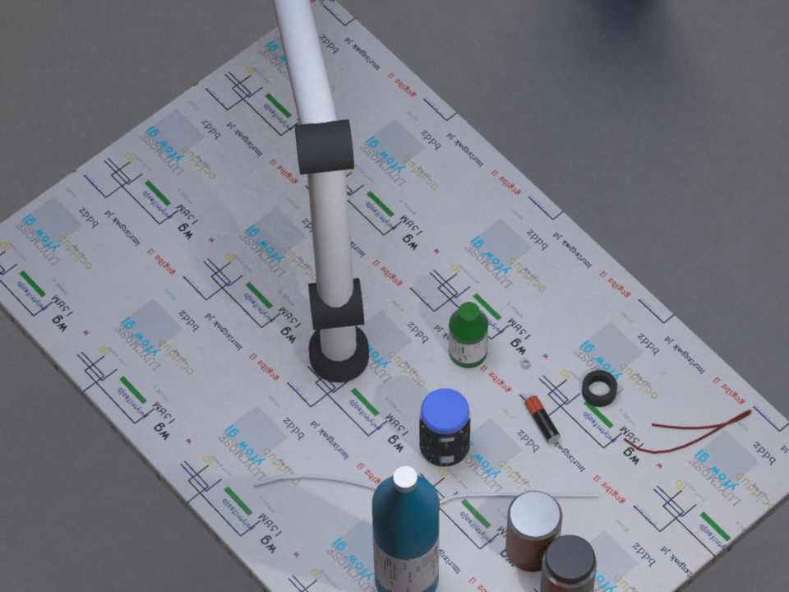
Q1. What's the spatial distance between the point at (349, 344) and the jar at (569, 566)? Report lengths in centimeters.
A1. Close to 46 centimeters.

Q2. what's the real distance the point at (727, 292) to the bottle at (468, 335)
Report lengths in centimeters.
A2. Around 120 centimeters.

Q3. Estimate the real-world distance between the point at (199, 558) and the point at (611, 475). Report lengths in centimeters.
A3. roughly 108 centimeters

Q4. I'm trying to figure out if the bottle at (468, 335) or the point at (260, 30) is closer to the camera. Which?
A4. The bottle at (468, 335).

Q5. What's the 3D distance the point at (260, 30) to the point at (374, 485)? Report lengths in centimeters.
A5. ~162 centimeters

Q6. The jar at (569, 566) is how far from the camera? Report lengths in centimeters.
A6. The depth is 370 centimeters.

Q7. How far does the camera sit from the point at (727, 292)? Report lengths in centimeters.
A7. Approximately 499 centimeters.

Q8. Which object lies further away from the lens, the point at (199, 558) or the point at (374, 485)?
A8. The point at (199, 558) lies farther out.

